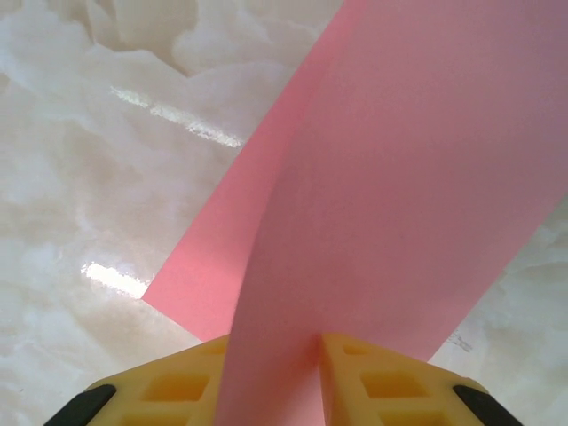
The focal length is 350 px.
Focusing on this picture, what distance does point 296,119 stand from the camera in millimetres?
119

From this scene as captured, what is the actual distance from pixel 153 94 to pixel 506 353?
6.40 inches

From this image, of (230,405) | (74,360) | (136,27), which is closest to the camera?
(230,405)

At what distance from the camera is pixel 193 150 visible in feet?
0.402

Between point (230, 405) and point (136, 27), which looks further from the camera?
point (136, 27)

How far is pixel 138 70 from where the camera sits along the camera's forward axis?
0.118 metres

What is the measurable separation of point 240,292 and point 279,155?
0.052 meters

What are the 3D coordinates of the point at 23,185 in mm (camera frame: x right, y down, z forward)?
(-96, -11, 127)

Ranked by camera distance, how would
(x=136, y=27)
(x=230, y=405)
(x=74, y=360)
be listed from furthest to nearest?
1. (x=74, y=360)
2. (x=136, y=27)
3. (x=230, y=405)

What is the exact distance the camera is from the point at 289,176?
124mm

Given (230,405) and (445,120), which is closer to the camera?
(230,405)

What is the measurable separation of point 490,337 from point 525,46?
0.104 metres

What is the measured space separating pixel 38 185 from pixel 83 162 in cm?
2.0

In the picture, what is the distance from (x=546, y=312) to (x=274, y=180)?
0.114m

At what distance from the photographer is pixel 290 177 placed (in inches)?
4.88

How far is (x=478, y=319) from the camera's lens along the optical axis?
131 millimetres

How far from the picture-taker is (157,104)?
0.394 ft

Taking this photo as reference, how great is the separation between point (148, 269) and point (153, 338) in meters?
0.029

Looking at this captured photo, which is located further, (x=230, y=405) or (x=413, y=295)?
(x=413, y=295)

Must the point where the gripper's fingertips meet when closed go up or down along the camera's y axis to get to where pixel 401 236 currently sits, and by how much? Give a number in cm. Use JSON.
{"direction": "up", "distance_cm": 2.8}

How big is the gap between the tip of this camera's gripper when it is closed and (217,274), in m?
0.047

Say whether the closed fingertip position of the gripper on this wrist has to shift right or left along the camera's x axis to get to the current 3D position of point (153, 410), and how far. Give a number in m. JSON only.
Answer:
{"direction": "left", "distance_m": 0.022}

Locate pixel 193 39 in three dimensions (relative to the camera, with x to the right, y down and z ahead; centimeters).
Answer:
(-3.0, -5.9, 11.6)

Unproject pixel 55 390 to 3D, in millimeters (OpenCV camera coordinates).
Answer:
(-94, 71, 142)

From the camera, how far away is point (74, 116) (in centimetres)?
12.2

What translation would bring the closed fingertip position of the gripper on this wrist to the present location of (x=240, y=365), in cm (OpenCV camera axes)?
(-1.0, -0.2, -1.6)

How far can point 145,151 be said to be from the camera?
0.123 metres
